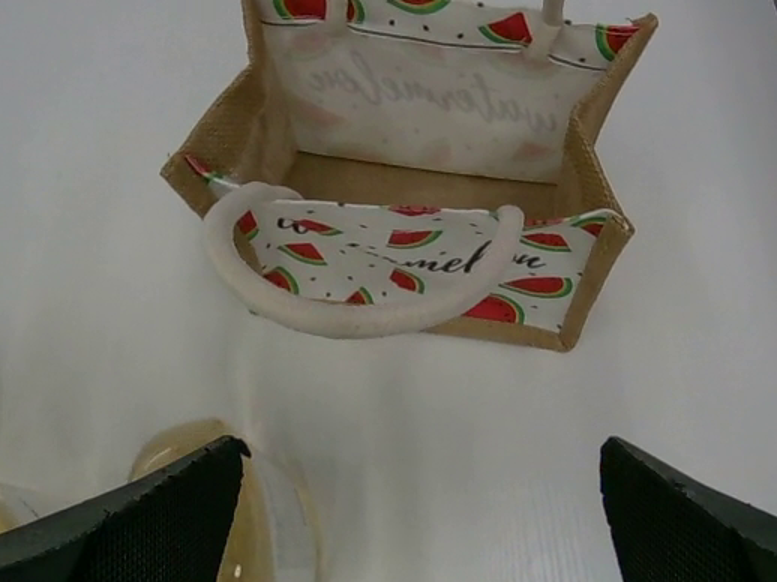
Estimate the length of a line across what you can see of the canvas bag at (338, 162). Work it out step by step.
Actual size ~ 19.0 cm
Edge pixels: (177, 153), (603, 178)
Size in pixels = sqrt((603 - 177)**2 + (178 - 153)**2) = 427 px
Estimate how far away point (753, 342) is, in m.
0.403
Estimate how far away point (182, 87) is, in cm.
45.8
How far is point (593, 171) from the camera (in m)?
0.263
